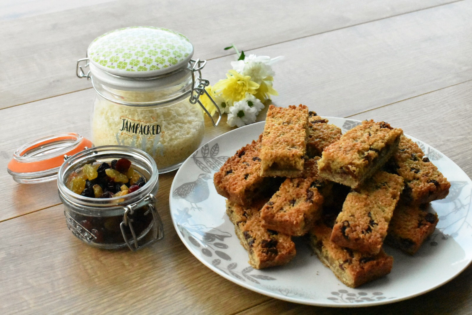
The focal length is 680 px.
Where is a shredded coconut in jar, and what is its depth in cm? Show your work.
Pixel: (150, 129)
Endpoints: (92, 121), (202, 136)
Size in the image = √((202 − 92)² + (136 − 121)²) = 111 px
Real size ≈ 10.7 cm
Depth = focal length × real size ÷ size in the image = 680 × 10.7 ÷ 111 = 65.5 cm
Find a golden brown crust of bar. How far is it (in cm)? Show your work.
Pixel: (360, 153)
Endpoints: (322, 176), (398, 128)
Size in the image = √((398 − 322)² + (176 − 128)²) = 90 px
Real size ≈ 7.8 cm
Depth = focal length × real size ÷ size in the image = 680 × 7.8 ÷ 90 = 58.9 cm
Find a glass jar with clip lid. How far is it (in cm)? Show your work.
Pixel: (147, 93)
Endpoints: (112, 30), (184, 159)
Size in the image = √((184 − 112)² + (159 − 30)²) = 148 px
Real size ≈ 13.9 cm
Depth = focal length × real size ÷ size in the image = 680 × 13.9 ÷ 148 = 63.9 cm
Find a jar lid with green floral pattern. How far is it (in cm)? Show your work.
Pixel: (140, 52)
Endpoints: (87, 52), (192, 50)
Size in the image = √((192 − 87)² + (52 − 50)²) = 105 px
Real size ≈ 9.6 cm
Depth = focal length × real size ÷ size in the image = 680 × 9.6 ÷ 105 = 62.2 cm
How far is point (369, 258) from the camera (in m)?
0.54
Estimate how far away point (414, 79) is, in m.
0.83
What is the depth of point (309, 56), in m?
0.88
